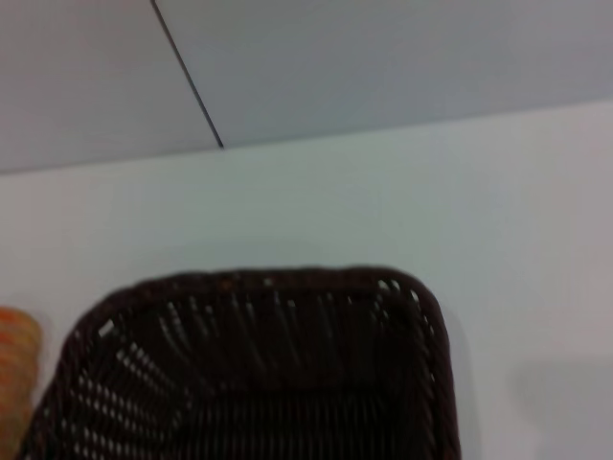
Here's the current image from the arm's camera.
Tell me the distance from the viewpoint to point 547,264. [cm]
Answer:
45.5
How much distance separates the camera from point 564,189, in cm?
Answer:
49.5
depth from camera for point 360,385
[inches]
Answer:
16.9
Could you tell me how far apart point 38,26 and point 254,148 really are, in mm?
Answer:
219
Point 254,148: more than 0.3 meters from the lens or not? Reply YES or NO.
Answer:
YES.
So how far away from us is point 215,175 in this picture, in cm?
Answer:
58.1
